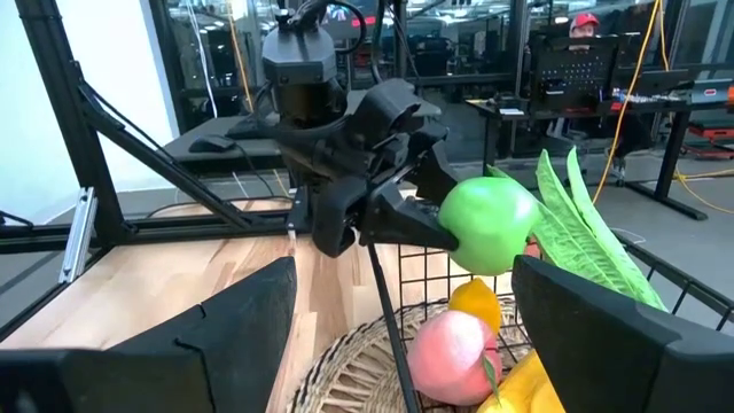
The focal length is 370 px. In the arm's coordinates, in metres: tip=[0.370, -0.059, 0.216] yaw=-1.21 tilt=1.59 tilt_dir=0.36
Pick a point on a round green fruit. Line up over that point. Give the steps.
Round green fruit: pixel (487, 213)
Spot straight below the gripper: below the picture
Error right in the picture ~ 0.071 m
Error up in the picture ~ 0.155 m
Picture right, in the arm's axes = (cos(yaw), sin(yaw)) = (cos(-1.21), sin(-1.21)) = (0.353, -0.936)
Picture up, in the arm's axes = (-sin(yaw), cos(yaw)) = (0.936, 0.353)
Move = error right * picture right + error up * picture up = 0.071 * (0.353, -0.936) + 0.155 * (0.936, 0.353) = (0.170, -0.012) m
New position = tip + move = (0.370, -0.059) + (0.170, -0.012) = (0.540, -0.071) m
Distance to move = sqrt(0.170**2 + (-0.012)**2) = 0.170 m
Lined up before the move (within 0.02 m)? 0.170 >= 0.02, so no
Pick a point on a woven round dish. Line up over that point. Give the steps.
Woven round dish: pixel (350, 383)
Spot straight below the gripper: below the picture
Error right in the picture ~ -0.036 m
Error up in the picture ~ 0.168 m
Picture right, in the arm's axes = (cos(yaw), sin(yaw)) = (cos(-1.21), sin(-1.21)) = (0.353, -0.936)
Picture up, in the arm's axes = (-sin(yaw), cos(yaw)) = (0.936, 0.353)
Move = error right * picture right + error up * picture up = -0.036 * (0.353, -0.936) + 0.168 * (0.936, 0.353) = (0.145, 0.093) m
New position = tip + move = (0.370, -0.059) + (0.145, 0.093) = (0.515, 0.034) m
Distance to move = sqrt(0.145**2 + 0.093**2) = 0.172 m
Lined up before the move (within 0.02 m)? 0.172 >= 0.02, so no
